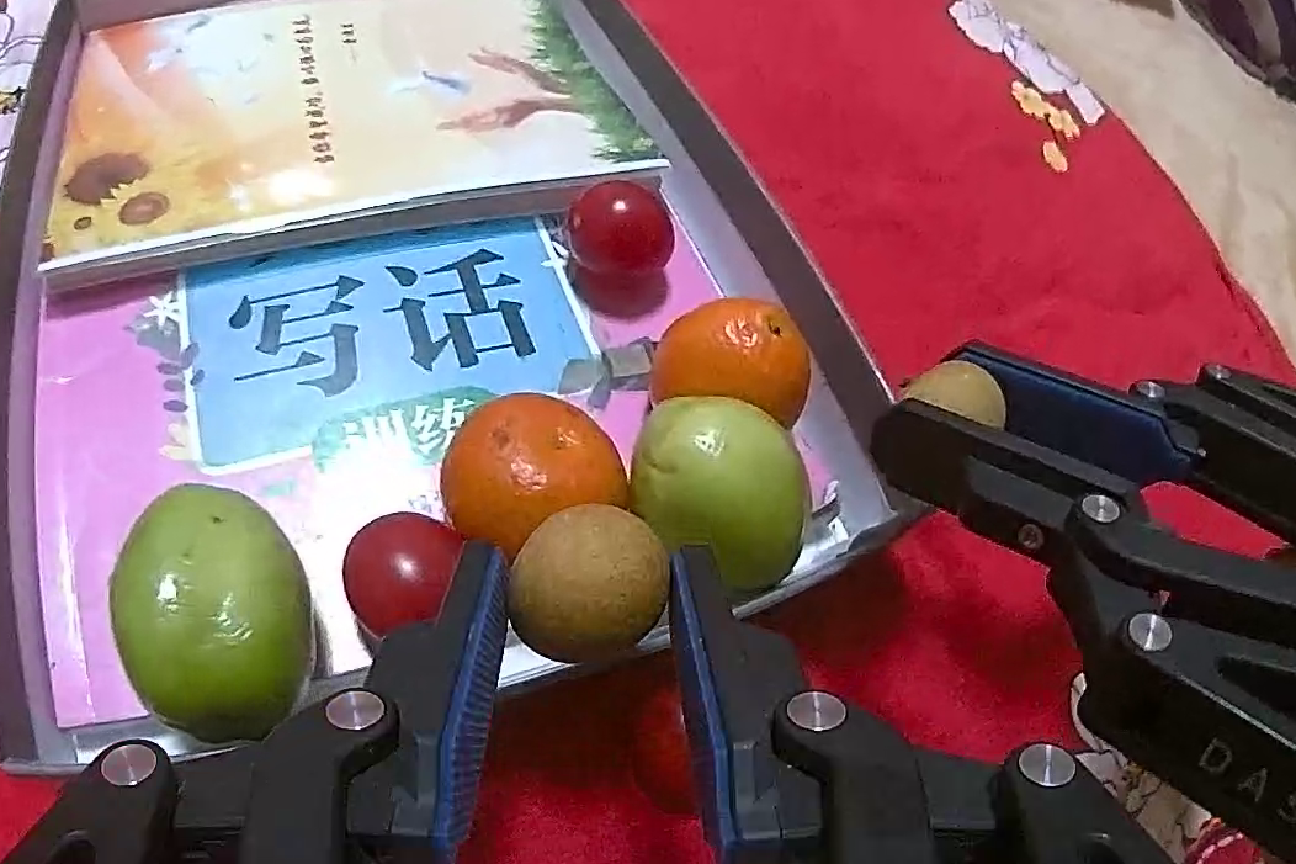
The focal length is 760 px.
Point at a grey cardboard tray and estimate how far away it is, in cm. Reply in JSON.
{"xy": [716, 196], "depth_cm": 24.8}
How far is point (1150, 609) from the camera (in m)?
0.086
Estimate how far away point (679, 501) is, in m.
0.156
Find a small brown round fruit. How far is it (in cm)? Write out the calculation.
Location: (593, 574)
Opposite edges: (588, 504), (588, 662)
Span in the image = 662 - 504 = 158 px
True span ~ 2.5 cm
Depth = focal length * true span / span in the image = 760 * 2.5 / 158 = 12.0 cm
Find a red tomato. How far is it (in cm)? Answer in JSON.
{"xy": [400, 558], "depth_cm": 15.0}
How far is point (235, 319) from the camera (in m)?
0.198
